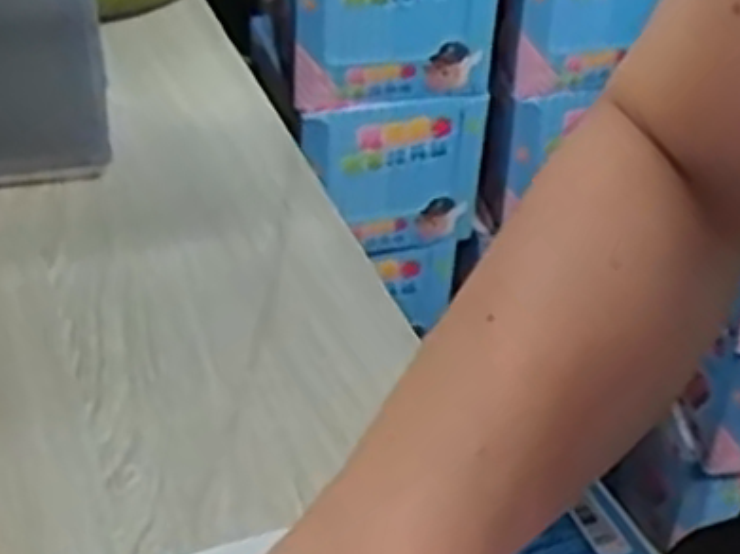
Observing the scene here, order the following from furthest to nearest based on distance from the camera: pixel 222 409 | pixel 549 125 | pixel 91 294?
pixel 549 125
pixel 91 294
pixel 222 409

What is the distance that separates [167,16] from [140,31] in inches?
0.93

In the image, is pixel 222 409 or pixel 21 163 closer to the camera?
pixel 222 409

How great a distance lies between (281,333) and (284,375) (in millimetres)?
23

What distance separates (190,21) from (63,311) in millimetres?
273

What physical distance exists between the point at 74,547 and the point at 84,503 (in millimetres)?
18

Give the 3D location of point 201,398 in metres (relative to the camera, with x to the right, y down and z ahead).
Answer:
(-0.061, 0.044, 0.421)

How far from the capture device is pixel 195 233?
0.51m

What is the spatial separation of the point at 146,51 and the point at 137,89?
45 mm

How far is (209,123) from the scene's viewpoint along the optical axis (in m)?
0.59

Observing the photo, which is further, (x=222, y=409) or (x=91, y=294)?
(x=91, y=294)

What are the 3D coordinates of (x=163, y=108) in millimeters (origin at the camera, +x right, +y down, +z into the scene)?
(-106, -86, 595)

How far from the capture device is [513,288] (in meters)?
0.33

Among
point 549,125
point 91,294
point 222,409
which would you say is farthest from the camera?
point 549,125

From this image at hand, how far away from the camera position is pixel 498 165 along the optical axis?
91.3cm

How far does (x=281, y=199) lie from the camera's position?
0.53 meters

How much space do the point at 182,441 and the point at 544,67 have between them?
0.53 metres

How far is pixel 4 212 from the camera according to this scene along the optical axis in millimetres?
522

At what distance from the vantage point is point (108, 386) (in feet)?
1.41

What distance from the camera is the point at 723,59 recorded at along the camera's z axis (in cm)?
32.5

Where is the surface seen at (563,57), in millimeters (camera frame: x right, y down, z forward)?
(140, -160, 848)

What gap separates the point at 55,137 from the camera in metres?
0.52
